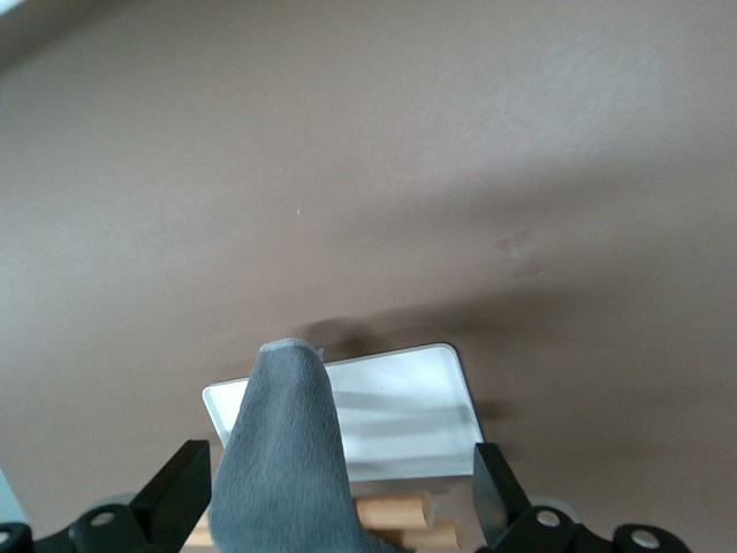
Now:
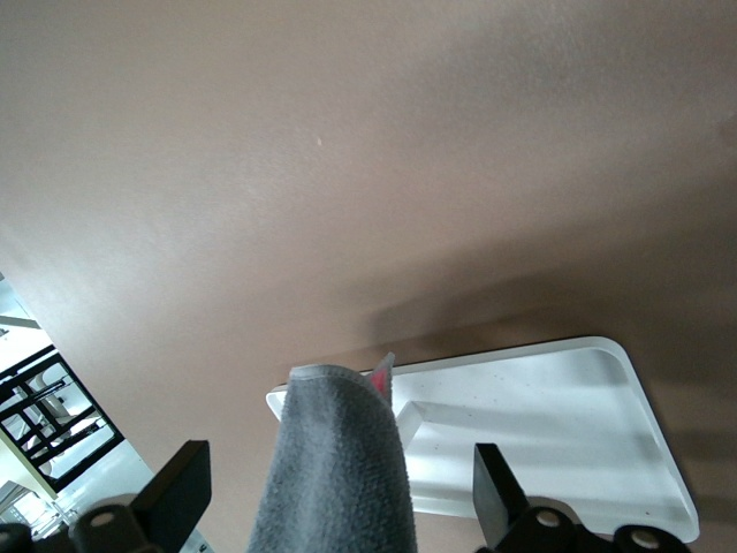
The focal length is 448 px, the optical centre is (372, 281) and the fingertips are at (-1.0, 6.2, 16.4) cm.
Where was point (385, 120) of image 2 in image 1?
[343, 208]
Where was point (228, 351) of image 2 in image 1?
[173, 353]
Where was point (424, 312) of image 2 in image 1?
[345, 326]
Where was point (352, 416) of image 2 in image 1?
[310, 365]
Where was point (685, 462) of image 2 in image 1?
[482, 422]
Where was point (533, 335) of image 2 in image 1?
[408, 342]
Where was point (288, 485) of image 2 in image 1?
[258, 411]
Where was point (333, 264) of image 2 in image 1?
[287, 289]
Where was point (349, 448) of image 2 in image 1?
[308, 380]
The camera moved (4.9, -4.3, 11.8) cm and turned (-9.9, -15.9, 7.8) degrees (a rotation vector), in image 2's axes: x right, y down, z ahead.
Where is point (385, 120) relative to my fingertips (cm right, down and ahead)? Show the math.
In image 1: (343, 208)
Lens distortion: small
Corrected for the turn = (343, 208) rotated by (9.9, 15.9, -7.8) degrees = (454, 119)
Disparity in x = 454 - 385 = 69 px
Pixels from centre = 454 - 372 = 82 px
Depth = (focal length · move right - pixels from centre · move ahead) / disparity = (448 · 4.9 - 82 · 11.8) / 69 = (2195.2 - 967.6) / 69 = 1227.6 / 69 = 17.8 cm
Right of the camera = (x - centre x) · depth / focal length = (385 - 372) · 17.8 / 448 = 0.5 cm
Down from the camera = (y - centre y) · depth / focal length = (120 - 281) · 17.8 / 448 = -6.4 cm
Offset = (right, down, depth) - fingertips = (0.5, -6.4, 17.8) - (-1.0, 6.2, 16.4) = (1.5, -12.6, 1.4) cm
Would closing now pinch that exact spot? no
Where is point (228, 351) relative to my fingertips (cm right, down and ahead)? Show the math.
In image 1: (173, 353)
Lens distortion: small
Corrected for the turn = (173, 353) rotated by (9.9, 15.9, -7.8) degrees = (316, 288)
Disparity in x = 316 - 228 = 88 px
Pixels from centre = 316 - 372 = -56 px
Depth = (focal length · move right - pixels from centre · move ahead) / disparity = (448 · 4.9 - (-56) · 11.8) / 88 = (2195.2 - (-660.8)) / 88 = 2856 / 88 = 32.5 cm
Right of the camera = (x - centre x) · depth / focal length = (228 - 372) · 32.5 / 448 = -10.4 cm
Down from the camera = (y - centre y) · depth / focal length = (351 - 281) · 32.5 / 448 = 5.1 cm
Offset = (right, down, depth) - fingertips = (-10.4, 5.1, 32.5) - (-1.0, 6.2, 16.4) = (-9.4, -1.1, 16.1) cm
Would closing now pinch that exact spot? no
